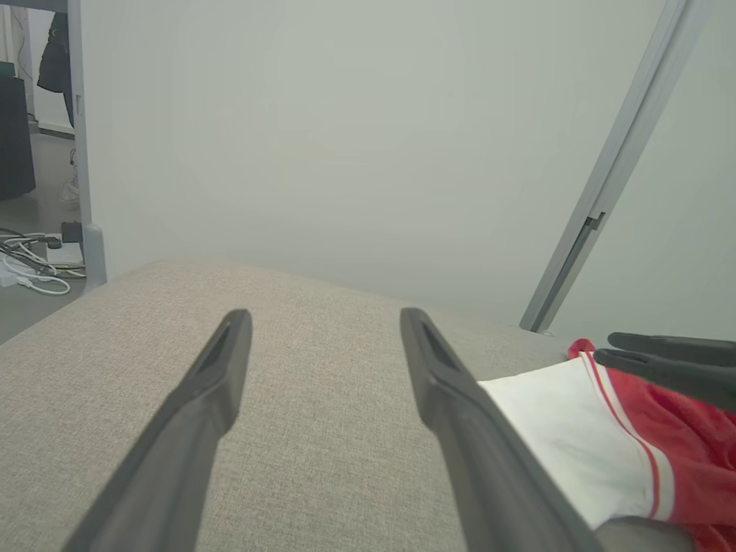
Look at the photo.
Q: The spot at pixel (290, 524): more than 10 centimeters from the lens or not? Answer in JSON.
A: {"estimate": true}
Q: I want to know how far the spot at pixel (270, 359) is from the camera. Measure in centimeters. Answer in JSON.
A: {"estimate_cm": 31.8}
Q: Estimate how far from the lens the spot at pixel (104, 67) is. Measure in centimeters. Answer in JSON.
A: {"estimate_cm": 63.9}
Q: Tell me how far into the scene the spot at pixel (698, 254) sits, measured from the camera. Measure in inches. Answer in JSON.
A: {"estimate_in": 29.3}
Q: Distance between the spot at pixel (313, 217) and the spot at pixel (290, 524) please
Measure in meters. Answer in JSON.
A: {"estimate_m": 0.600}
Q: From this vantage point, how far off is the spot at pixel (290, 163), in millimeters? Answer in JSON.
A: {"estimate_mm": 704}
